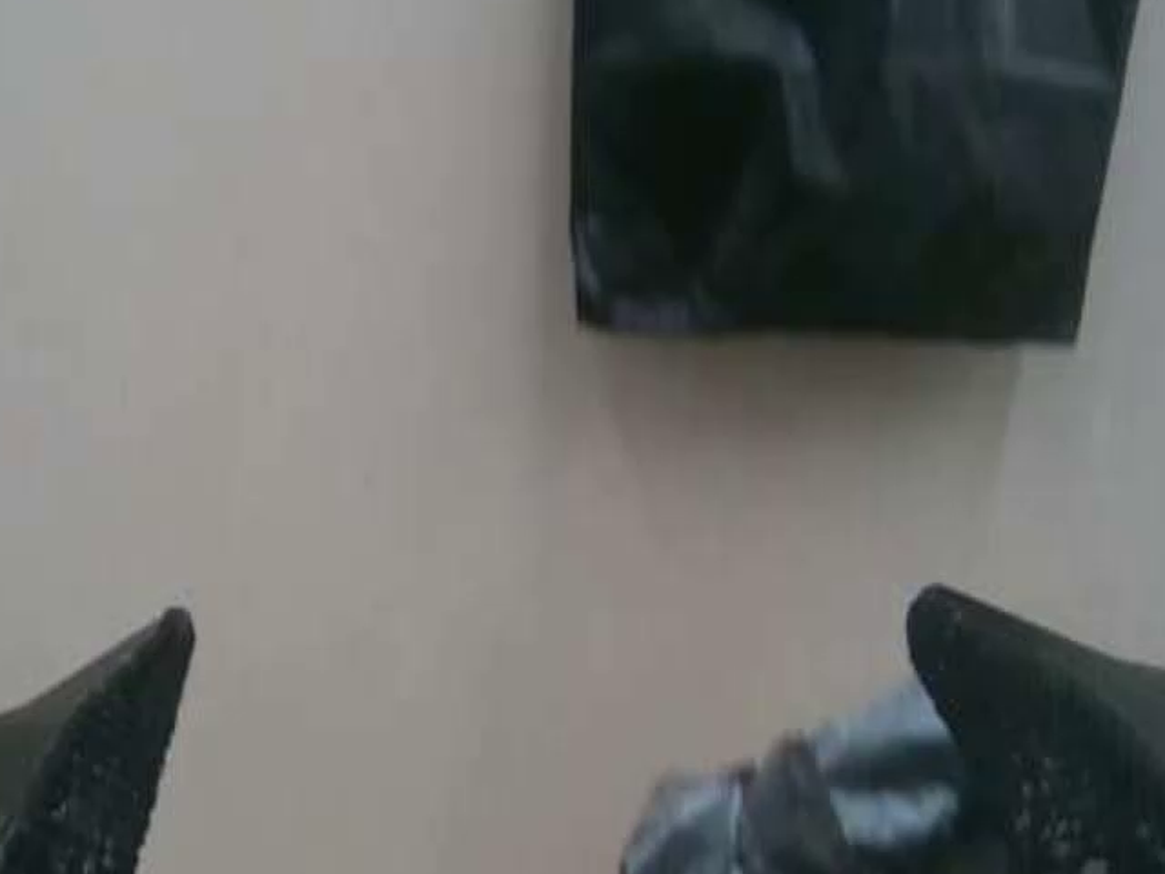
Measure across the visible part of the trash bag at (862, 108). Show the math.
True span ≈ 27.5 cm
Edge pixels: (573, 104), (1116, 112)
Span in pixels = sqrt((1116 - 573)^2 + (112 - 104)^2) = 543 px
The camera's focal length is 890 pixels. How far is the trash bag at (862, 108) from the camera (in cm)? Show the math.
Distance from the camera = focal length * true span / span in pixels = 890 * 27.5 / 543 = 45.1 cm
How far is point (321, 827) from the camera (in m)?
0.587
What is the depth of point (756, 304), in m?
0.484
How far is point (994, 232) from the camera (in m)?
0.465
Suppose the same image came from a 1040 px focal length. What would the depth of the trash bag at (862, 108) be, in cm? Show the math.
Distance from the camera = focal length * true span / span in pixels = 1040 * 27.5 / 543 = 52.7 cm
